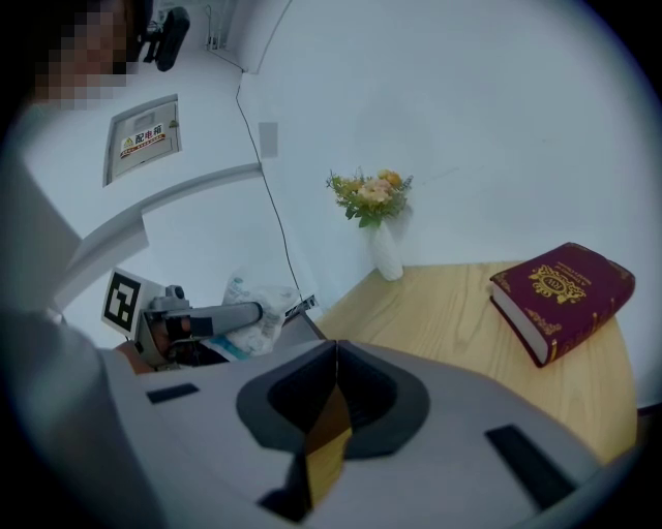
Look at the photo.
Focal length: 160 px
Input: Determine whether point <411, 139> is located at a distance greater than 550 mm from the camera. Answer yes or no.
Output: No.
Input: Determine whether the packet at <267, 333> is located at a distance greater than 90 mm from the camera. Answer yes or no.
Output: Yes.
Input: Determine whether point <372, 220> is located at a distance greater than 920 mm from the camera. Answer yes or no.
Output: No.
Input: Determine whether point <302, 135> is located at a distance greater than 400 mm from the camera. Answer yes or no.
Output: Yes.
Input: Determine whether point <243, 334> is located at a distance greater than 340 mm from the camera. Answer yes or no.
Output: No.
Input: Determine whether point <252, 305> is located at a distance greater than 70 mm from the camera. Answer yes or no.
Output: Yes.
